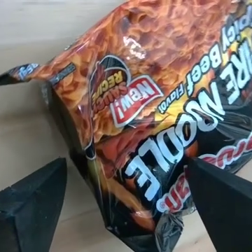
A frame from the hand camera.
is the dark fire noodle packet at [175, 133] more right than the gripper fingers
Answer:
Yes
